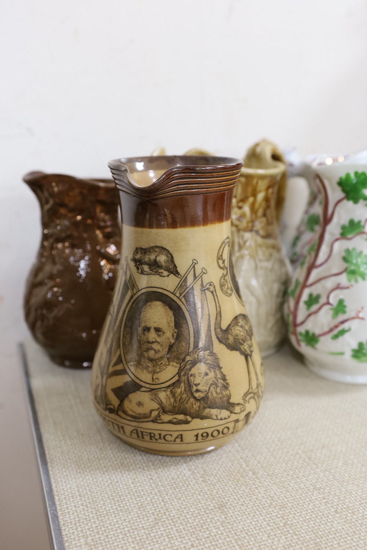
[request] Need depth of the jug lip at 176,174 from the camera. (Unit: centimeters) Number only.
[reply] 46.9
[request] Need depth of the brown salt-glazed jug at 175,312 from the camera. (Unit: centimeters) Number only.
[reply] 50.3
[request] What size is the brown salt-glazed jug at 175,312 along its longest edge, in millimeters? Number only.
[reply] 213
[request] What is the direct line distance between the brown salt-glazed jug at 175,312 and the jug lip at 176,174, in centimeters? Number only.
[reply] 9.9
